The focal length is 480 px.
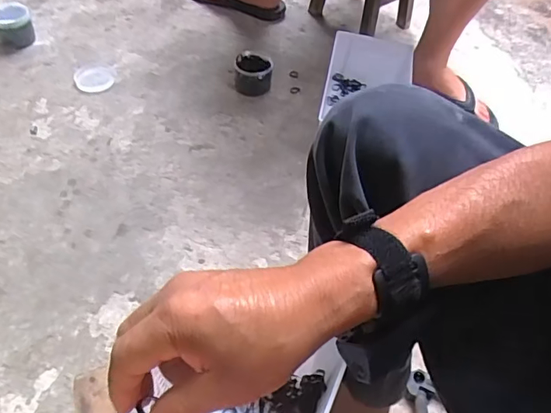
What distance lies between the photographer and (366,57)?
1101 mm

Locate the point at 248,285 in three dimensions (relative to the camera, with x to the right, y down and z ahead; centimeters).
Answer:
(-1.6, 4.5, 27.8)

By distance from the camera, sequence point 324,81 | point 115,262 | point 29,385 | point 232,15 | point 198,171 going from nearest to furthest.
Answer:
point 29,385 < point 115,262 < point 198,171 < point 324,81 < point 232,15

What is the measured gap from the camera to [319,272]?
0.921ft

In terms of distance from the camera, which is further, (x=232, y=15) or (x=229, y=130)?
(x=232, y=15)

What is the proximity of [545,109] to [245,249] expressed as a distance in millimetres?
849

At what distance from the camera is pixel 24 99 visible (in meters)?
1.027

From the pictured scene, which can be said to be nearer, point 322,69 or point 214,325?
point 214,325

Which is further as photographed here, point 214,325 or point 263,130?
point 263,130

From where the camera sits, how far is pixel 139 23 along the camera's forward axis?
1208 millimetres

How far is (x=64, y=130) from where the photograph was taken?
0.981 metres

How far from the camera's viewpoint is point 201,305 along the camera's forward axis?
26.0 cm

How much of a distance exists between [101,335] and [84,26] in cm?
81.5

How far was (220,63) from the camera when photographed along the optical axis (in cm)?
115.0

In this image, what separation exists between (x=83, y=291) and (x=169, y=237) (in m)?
0.162

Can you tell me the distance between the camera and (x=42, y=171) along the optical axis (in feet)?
2.990

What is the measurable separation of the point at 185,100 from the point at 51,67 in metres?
0.322

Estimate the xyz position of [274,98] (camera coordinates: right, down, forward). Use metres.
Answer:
(-0.002, -0.240, 1.079)

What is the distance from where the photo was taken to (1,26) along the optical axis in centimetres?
108.0

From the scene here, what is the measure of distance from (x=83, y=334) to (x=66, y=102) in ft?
1.746

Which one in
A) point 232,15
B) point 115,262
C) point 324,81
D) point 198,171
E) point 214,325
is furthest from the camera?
point 232,15

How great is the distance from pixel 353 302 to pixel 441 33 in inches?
34.36

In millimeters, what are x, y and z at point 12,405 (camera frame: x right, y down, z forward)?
(-357, 271, 661)
